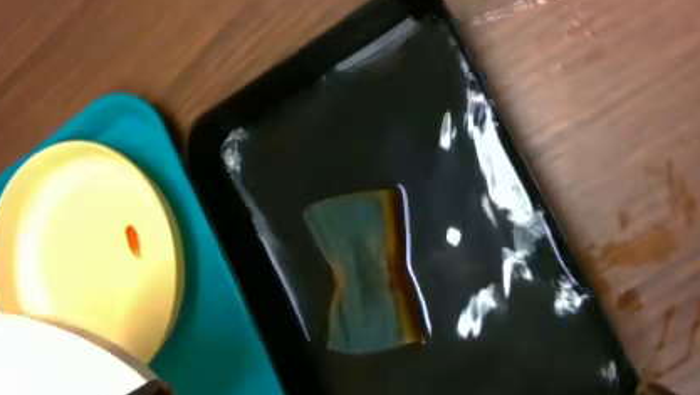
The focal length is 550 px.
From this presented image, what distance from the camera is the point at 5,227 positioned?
45.1 centimetres

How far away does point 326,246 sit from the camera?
1.100 ft

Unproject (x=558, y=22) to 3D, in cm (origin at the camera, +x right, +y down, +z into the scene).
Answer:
(11.7, -9.8, 29.7)

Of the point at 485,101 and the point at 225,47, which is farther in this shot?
the point at 225,47

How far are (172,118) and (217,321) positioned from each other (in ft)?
0.493

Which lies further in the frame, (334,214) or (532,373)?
(334,214)

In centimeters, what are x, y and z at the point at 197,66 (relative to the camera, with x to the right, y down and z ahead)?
(-10.7, -9.3, 40.2)

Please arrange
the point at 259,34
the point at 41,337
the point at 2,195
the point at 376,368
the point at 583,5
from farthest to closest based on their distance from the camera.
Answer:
1. the point at 2,195
2. the point at 259,34
3. the point at 376,368
4. the point at 583,5
5. the point at 41,337

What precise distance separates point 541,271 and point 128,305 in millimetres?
299

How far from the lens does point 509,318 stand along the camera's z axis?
11.88 inches

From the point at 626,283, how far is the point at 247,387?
0.837ft

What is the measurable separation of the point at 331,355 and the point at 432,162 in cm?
13.8

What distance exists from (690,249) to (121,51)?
410mm

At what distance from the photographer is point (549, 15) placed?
299 mm

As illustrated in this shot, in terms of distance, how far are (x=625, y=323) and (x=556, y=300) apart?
3.8 cm

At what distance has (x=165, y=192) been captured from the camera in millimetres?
407

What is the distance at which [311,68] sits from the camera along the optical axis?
0.335m

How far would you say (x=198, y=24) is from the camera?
401 mm

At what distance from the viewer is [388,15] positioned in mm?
312

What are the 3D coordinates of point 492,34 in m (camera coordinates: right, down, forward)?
(0.084, -0.095, 0.313)

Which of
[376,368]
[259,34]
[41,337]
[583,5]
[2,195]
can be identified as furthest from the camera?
[2,195]

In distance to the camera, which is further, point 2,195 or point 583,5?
point 2,195

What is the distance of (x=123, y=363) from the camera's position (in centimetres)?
23.7
